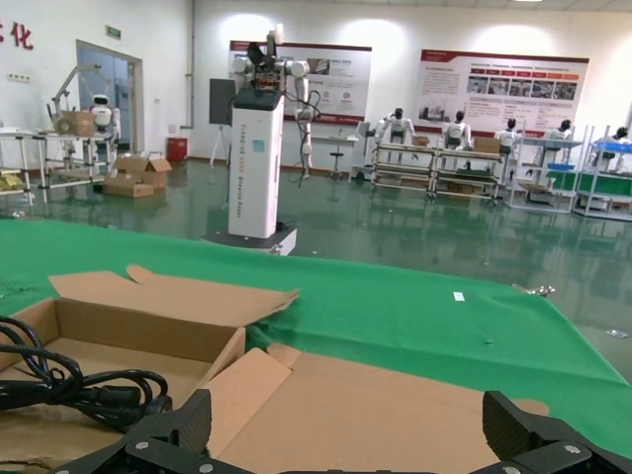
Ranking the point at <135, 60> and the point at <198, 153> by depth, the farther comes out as the point at <198, 153>.
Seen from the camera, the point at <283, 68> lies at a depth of 2.51 m.
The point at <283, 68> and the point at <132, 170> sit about 3.21 m from each other.
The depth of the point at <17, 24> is 4.53 m.
